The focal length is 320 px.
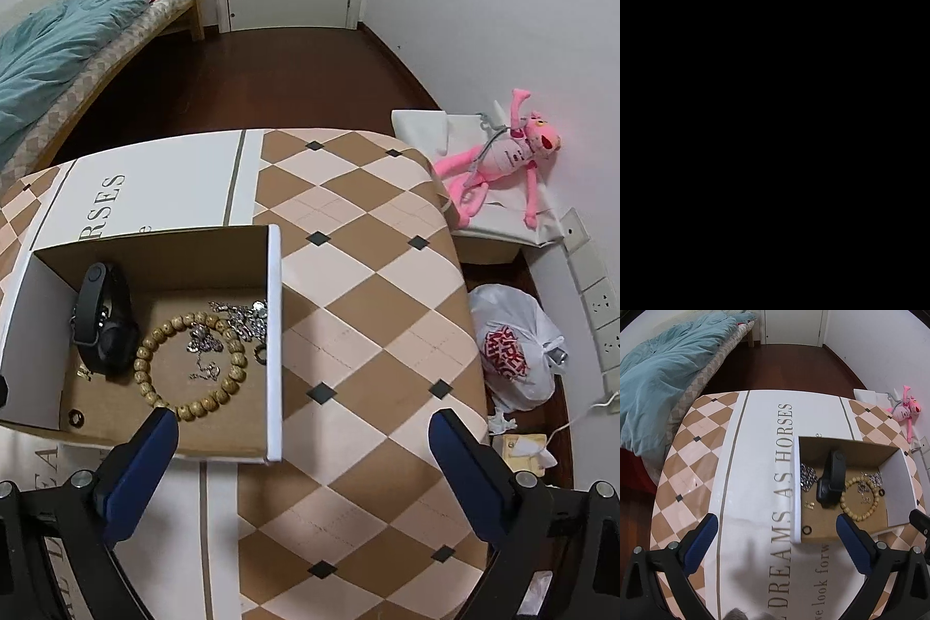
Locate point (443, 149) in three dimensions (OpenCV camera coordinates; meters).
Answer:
(0.342, -0.411, 0.696)

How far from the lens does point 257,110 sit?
1049 millimetres

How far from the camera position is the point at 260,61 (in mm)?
1259

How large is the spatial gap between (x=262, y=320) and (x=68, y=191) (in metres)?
0.29

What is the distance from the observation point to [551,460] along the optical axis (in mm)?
472

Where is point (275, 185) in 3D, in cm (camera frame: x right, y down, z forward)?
(-3.1, -11.4, 27.4)

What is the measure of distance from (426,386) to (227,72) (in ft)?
5.38

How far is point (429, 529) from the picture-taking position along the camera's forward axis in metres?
0.17

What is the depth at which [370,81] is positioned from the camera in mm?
1202

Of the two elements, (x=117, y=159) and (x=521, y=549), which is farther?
(x=117, y=159)

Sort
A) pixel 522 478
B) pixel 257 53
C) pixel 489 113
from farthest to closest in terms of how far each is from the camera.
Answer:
pixel 257 53
pixel 489 113
pixel 522 478

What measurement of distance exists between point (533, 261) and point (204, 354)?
81.8 centimetres

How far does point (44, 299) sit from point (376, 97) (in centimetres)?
141.0

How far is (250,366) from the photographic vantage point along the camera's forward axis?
20.6cm

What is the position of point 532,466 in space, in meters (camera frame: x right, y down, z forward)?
(0.472, 0.323, 0.493)

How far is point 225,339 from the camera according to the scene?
8.13 inches

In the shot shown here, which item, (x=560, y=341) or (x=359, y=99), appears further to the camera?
(x=359, y=99)

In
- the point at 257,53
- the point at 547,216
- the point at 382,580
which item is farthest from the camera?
the point at 257,53

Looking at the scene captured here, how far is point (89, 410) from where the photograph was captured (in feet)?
0.61

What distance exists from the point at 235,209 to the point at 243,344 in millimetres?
122

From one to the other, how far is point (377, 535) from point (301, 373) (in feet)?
0.40

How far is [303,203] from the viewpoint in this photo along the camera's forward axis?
26.6 centimetres

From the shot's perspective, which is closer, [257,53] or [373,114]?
[373,114]
